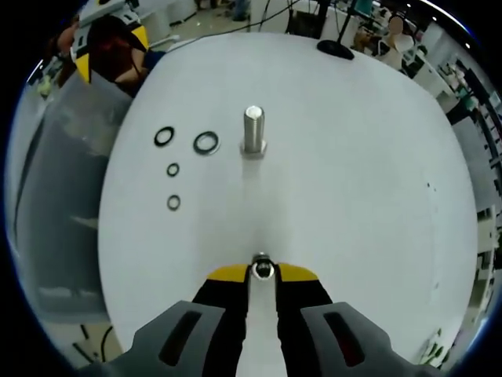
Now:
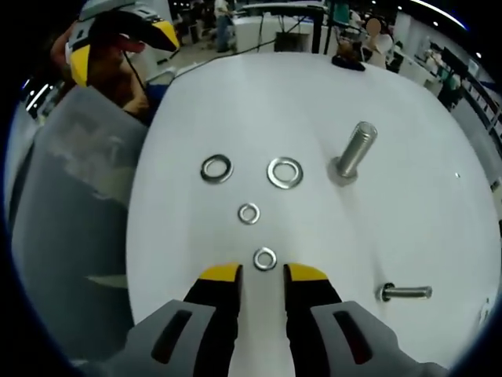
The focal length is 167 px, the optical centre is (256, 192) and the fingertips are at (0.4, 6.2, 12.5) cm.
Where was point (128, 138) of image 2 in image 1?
[117, 108]
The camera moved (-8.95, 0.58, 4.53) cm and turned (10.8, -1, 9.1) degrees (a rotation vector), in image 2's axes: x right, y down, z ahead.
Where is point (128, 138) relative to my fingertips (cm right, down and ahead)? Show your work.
Match in image 1: (117, 108)
Lens distortion: too large to triangulate
Depth ≈ 19.3 cm
Right of the camera ≈ -20.1 cm
Down from the camera ≈ -8.4 cm
From the fingertips = (right, down, depth) - fingertips = (-20.1, -8.4, 19.3) - (0.4, 6.2, 12.5) = (-20.5, -14.6, 6.8) cm
If I closed now, would that point be between the fingertips? no
